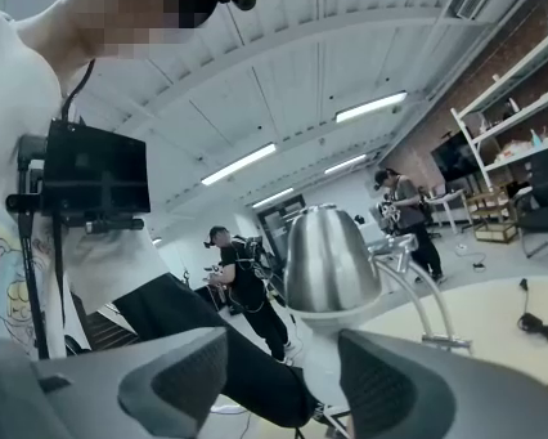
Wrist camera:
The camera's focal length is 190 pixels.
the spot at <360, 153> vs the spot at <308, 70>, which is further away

the spot at <360, 153>

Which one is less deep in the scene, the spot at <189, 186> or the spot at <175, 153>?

That would be the spot at <175, 153>.

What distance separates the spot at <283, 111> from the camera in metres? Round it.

The camera is 2.6m from the spot at <283, 111>.

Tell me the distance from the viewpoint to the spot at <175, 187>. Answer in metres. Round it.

That's 3.3m.

